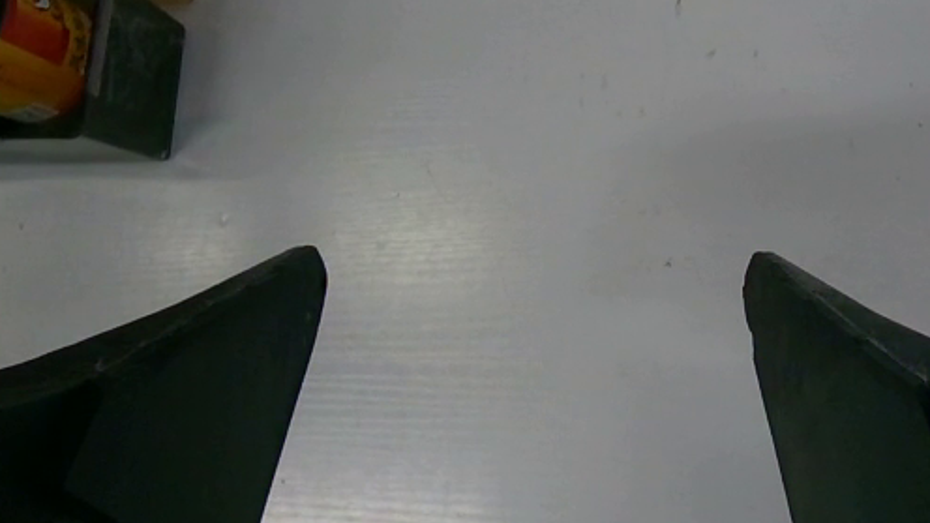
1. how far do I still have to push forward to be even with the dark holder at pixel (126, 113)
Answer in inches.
5.9 inches
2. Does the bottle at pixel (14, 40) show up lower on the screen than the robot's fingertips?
no
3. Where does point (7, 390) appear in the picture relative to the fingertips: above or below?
below
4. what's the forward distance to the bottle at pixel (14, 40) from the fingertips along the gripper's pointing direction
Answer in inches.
5.3 inches
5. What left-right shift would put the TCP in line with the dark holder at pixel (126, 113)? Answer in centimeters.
left: 19.1 centimeters
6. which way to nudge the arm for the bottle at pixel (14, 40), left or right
left
